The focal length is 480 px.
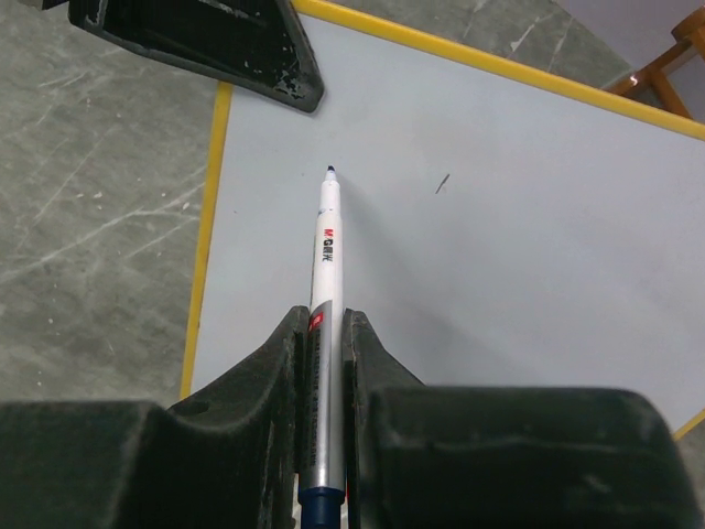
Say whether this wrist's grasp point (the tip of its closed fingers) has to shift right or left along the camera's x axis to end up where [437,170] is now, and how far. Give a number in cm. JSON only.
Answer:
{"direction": "right", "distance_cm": 4.6}

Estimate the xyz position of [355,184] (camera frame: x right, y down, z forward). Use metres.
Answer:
(0.001, -0.037, 0.223)

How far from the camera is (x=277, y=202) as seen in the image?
227 millimetres

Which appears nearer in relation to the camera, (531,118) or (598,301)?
(531,118)

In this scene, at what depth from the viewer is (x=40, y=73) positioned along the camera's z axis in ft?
1.277

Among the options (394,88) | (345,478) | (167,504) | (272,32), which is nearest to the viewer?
(167,504)

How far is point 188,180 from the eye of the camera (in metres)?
0.398

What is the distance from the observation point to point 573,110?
0.204 meters

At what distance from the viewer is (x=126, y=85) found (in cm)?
40.4

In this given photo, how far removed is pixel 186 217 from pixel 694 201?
342 mm

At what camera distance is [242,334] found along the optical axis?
27.9 centimetres

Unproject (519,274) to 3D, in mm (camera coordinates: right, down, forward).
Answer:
(89, 6, 257)

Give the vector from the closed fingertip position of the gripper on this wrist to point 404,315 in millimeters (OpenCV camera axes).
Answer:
(36, 11, 124)

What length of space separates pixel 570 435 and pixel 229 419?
5.0 centimetres

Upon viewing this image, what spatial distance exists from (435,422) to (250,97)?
188 mm

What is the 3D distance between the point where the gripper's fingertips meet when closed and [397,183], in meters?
0.097

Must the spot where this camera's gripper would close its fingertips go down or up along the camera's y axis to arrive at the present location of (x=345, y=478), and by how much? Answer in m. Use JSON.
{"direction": "down", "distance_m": 0.028}

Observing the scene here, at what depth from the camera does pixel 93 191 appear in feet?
1.238

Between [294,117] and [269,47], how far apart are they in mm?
33

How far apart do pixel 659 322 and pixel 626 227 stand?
0.257 ft

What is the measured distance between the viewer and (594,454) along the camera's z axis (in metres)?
0.033

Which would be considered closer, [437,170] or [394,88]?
[394,88]

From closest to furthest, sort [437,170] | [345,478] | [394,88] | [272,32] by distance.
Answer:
[345,478] → [272,32] → [394,88] → [437,170]

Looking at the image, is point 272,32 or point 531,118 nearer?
point 272,32

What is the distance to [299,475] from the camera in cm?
10.4

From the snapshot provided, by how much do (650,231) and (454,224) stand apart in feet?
0.332

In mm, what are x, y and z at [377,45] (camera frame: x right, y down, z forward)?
(10, -86, 186)
